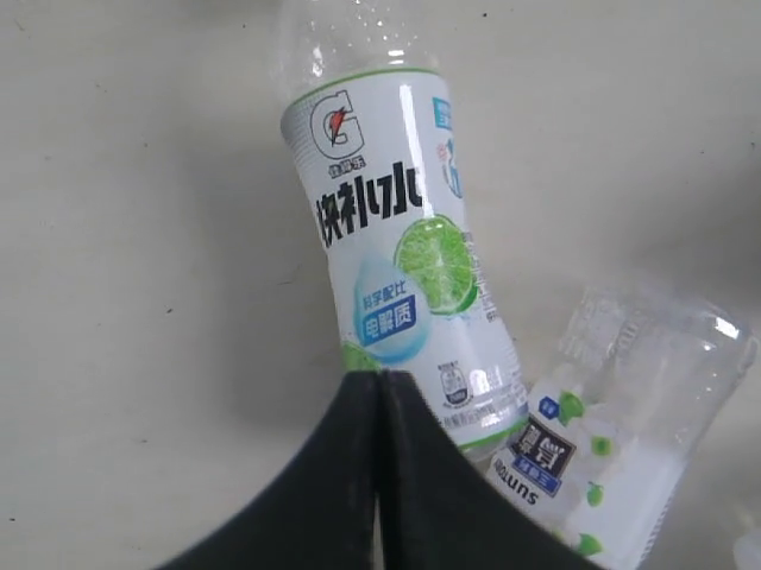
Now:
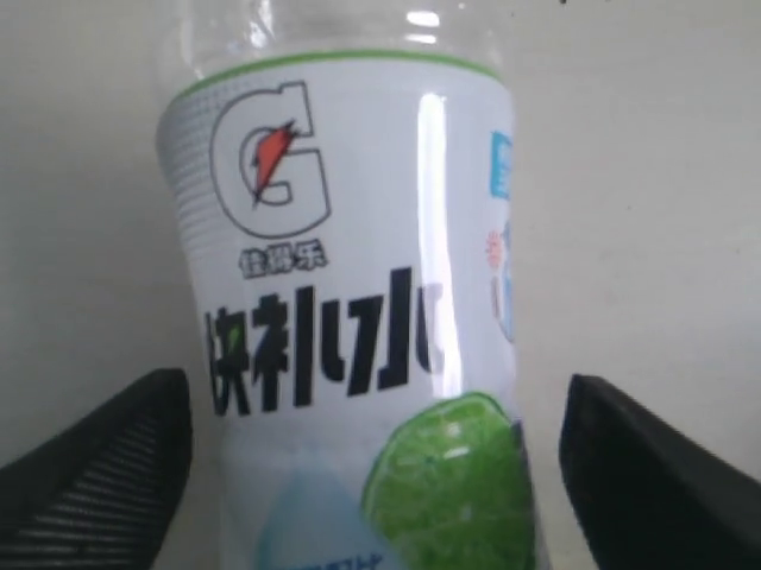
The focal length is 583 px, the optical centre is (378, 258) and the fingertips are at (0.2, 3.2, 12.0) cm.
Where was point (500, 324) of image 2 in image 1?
[449, 186]
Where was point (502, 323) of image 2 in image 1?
[451, 186]
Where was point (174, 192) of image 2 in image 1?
[293, 150]
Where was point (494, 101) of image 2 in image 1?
[434, 84]
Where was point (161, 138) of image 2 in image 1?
[283, 127]
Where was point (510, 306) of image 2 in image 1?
[457, 181]
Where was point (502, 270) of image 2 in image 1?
[448, 162]
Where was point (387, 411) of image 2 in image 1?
[400, 224]
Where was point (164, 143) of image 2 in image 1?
[285, 128]
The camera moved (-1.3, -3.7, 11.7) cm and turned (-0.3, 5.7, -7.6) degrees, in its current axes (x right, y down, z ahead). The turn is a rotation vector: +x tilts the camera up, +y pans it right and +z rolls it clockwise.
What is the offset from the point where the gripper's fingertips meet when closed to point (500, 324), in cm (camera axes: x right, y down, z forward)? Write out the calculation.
Same point in image 1: (449, 186)
Lens distortion: small
With the camera's turn undone = (449, 186) rotated by (0.3, -5.7, 7.6) degrees = (400, 190)
Parallax in y = 190 - 324 = -134 px
Pixels from centre = 190 - 258 = -68 px
Depth = (focal length * move down - pixels from centre * move ahead) / parallax = (583 * (-3.7) - (-68) * 11.7) / (-134) = (-2157.1 - (-795.6)) / (-134) = -1361.5 / (-134) = 10.2 cm
Right of the camera = (x - centre x) * depth / focal length = (500 - 378) * 10.2 / 583 = 2.1 cm
Down from the camera = (y - centre y) * depth / focal length = (324 - 258) * 10.2 / 583 = 1.2 cm
Offset = (right, down, depth) - fingertips = (2.1, 1.2, 10.2) - (0.2, 3.2, 12.0) = (1.9, -2.0, -1.8) cm
If I closed now, would that point be between the fingertips? no
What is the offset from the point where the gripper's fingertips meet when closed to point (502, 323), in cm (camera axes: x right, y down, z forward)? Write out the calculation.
Same point in image 1: (451, 186)
Lens distortion: small
With the camera's turn undone = (451, 186) rotated by (0.3, -5.7, 7.6) degrees = (402, 190)
Parallax in y = 190 - 323 = -133 px
Pixels from centre = 190 - 258 = -68 px
Depth = (focal length * move down - pixels from centre * move ahead) / parallax = (583 * (-3.7) - (-68) * 11.7) / (-133) = (-2157.1 - (-795.6)) / (-133) = -1361.5 / (-133) = 10.2 cm
Right of the camera = (x - centre x) * depth / focal length = (502 - 378) * 10.2 / 583 = 2.2 cm
Down from the camera = (y - centre y) * depth / focal length = (323 - 258) * 10.2 / 583 = 1.1 cm
Offset = (right, down, depth) - fingertips = (2.2, 1.1, 10.2) - (0.2, 3.2, 12.0) = (2.0, -2.1, -1.8) cm
If I closed now, would that point be between the fingertips? no
